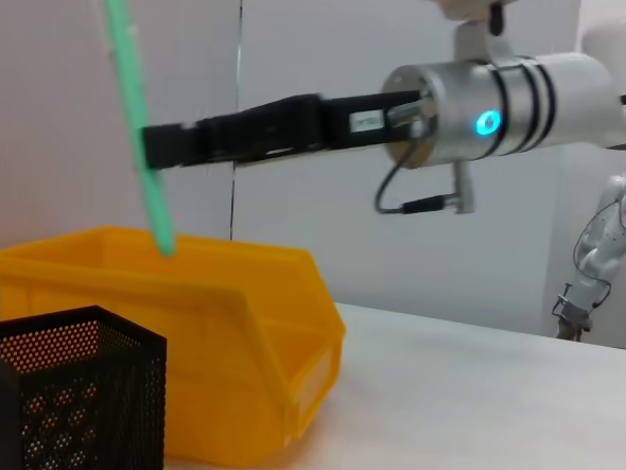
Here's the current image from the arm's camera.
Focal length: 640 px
What is the depth value of the holder located at (72, 399)?
0.285 metres
I'd like the distance from the camera to the spot at pixel (264, 92).
0.817 metres
Check whether the spot at pixel (420, 311) lies at a greater depth than the spot at pixel (74, 320).
yes
If you measured from the camera, would the spot at pixel (591, 172) or the spot at pixel (559, 329) be closer?
the spot at pixel (559, 329)
Tell me the distance from the camera to the spot at pixel (539, 298).
0.790 metres
Calculate the distance from the holder located at (72, 399) to the spot at pixel (591, 172).
2.319 metres
please estimate depth for the spot at pixel (567, 344)
0.705 metres
